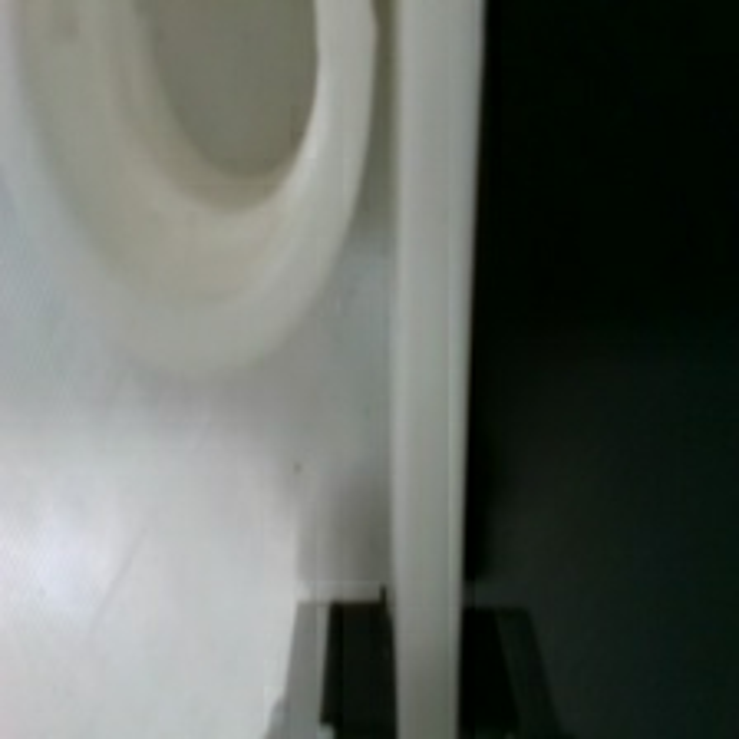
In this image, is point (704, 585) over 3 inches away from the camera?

Yes

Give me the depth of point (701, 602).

That's 10.8 centimetres.

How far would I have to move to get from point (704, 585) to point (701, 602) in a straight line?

Around 0.2 centimetres.

